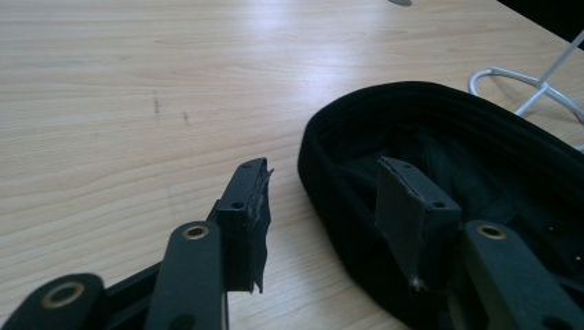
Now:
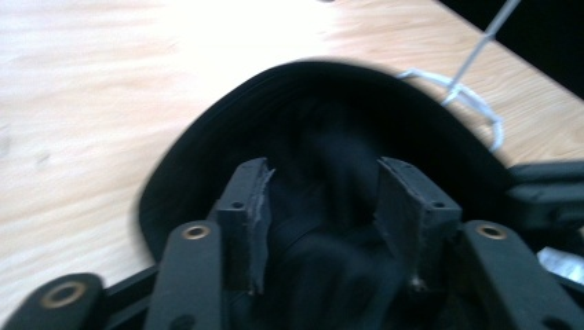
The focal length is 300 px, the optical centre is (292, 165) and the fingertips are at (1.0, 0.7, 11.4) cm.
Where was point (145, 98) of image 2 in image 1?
[257, 76]
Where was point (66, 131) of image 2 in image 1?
[200, 97]
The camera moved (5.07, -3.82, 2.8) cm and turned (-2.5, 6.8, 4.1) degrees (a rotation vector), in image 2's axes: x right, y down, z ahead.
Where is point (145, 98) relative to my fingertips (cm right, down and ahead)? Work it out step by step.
In image 1: (257, 76)
Lens distortion: small
Corrected for the turn = (257, 76) rotated by (2.5, -6.8, -4.1) degrees = (212, 63)
Parallax in x = 212 − 145 = 67 px
Pixels from centre = 212 − 292 = -80 px
Depth = (focal length × move right − pixels from centre × move ahead) / parallax = (300 × 5.07 − (-80) × 2.8) / 67 = (1521 − (-224)) / 67 = 1745 / 67 = 26.0 cm
Right of the camera = (x − centre x) × depth / focal length = (145 − 292) × 26.0 / 300 = -12.7 cm
Down from the camera = (y − centre y) × depth / focal length = (98 − 165) × 26.0 / 300 = -5.8 cm
Offset = (right, down, depth) − fingertips = (-12.7, -5.8, 26.0) − (1.0, 0.7, 11.4) = (-13.7, -6.5, 14.6) cm
Would closing now pinch that exact spot? no
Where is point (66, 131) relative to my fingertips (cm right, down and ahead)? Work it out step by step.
In image 1: (200, 97)
Lens distortion: small
Corrected for the turn = (200, 97) rotated by (2.5, -6.8, -4.1) degrees = (153, 88)
Parallax in x = 153 − 66 = 87 px
Pixels from centre = 153 − 292 = -139 px
Depth = (focal length × move right − pixels from centre × move ahead) / parallax = (300 × 5.07 − (-139) × 2.8) / 87 = (1521 − (-389.2)) / 87 = 1910.2 / 87 = 22.0 cm
Right of the camera = (x − centre x) × depth / focal length = (66 − 292) × 22.0 / 300 = -16.6 cm
Down from the camera = (y − centre y) × depth / focal length = (131 − 165) × 22.0 / 300 = -2.5 cm
Offset = (right, down, depth) − fingertips = (-16.6, -2.5, 22.0) − (1.0, 0.7, 11.4) = (-17.6, -3.2, 10.6) cm
Would closing now pinch that exact spot? no
